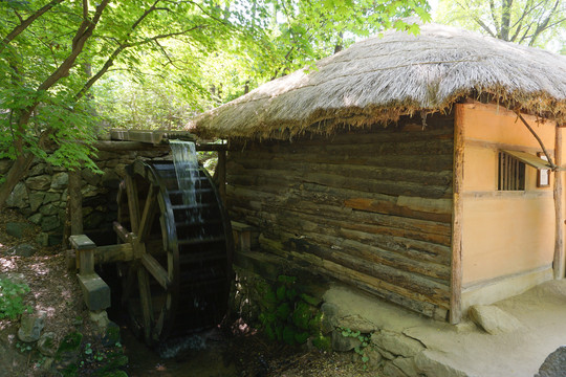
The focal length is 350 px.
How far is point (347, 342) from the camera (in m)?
3.633
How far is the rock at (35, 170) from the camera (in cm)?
575.0
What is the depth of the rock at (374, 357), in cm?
336.3
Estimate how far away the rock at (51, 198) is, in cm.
576.2
